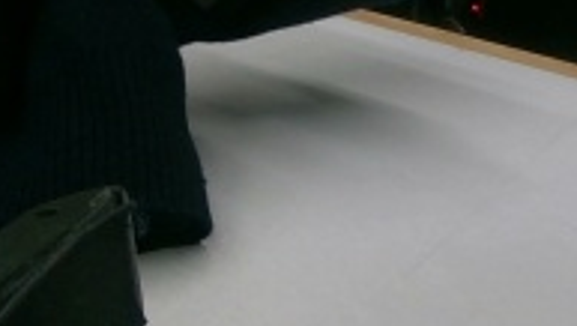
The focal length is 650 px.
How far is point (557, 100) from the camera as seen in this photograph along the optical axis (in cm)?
41.9

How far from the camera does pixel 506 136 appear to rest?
0.367 m

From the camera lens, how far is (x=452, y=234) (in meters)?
0.277

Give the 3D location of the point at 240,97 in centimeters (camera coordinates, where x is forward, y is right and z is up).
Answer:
(40.5, -2.6, 3.9)

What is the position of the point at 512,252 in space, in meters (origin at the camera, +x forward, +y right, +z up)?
(0.265, 0.096, -0.038)

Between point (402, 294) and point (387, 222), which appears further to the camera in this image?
point (387, 222)

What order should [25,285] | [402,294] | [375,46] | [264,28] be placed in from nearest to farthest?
[25,285] < [402,294] < [264,28] < [375,46]

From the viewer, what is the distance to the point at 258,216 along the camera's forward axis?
0.289 meters

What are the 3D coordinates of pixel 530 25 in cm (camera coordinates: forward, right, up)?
(178.2, 69.3, 39.5)

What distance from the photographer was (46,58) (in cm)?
28.6

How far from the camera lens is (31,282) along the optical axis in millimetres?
71

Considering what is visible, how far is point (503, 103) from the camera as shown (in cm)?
41.2

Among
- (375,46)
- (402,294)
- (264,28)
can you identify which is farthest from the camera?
(375,46)

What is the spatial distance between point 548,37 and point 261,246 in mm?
1648

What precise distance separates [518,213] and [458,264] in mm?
54

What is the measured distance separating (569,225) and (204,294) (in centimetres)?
16.6

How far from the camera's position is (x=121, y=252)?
3.43 inches

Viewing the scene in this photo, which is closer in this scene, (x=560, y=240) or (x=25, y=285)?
(x=25, y=285)

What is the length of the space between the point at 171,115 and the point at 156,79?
1.7cm

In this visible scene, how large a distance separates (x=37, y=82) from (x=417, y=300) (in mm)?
176

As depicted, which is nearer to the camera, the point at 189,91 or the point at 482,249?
the point at 482,249

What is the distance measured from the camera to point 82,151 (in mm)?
266

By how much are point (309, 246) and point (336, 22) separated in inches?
12.99
